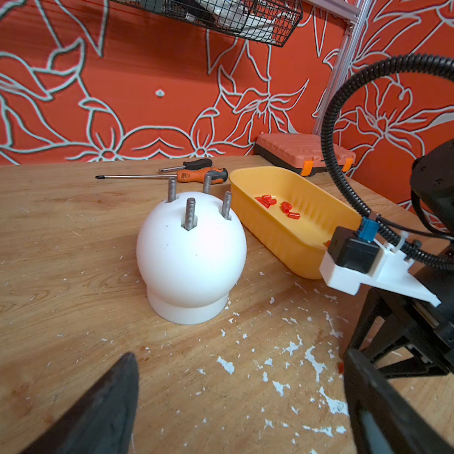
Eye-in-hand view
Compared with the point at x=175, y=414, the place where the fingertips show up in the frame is higher.
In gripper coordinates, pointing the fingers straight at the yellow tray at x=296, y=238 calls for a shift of 7.8 cm to the right and 8.9 cm down.
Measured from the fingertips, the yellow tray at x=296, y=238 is 26.2 cm away.
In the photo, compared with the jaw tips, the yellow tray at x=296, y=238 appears higher.
